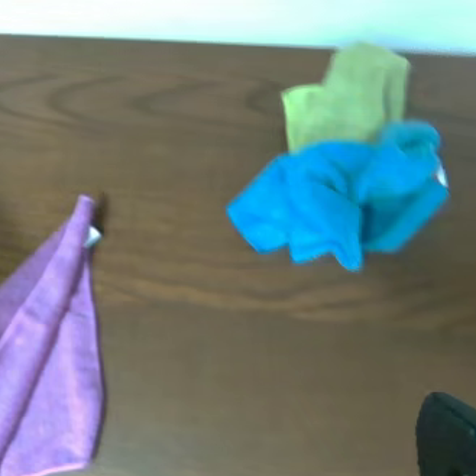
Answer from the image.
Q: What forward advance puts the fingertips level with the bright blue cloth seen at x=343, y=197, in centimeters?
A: 35 centimeters
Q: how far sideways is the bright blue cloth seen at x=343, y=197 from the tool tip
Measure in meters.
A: 0.14 meters right
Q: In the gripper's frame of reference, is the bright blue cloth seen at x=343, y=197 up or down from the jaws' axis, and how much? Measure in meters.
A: 0.06 meters down
